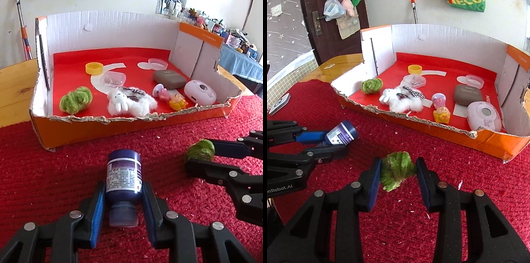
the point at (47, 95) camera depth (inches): 7.3
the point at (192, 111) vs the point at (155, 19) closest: point at (192, 111)
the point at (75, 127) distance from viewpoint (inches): 4.6
